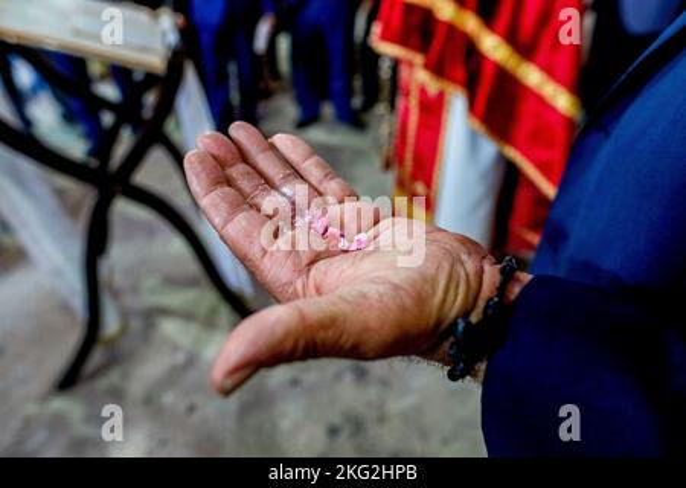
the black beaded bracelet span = 68 millimeters
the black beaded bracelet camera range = 344 millimeters
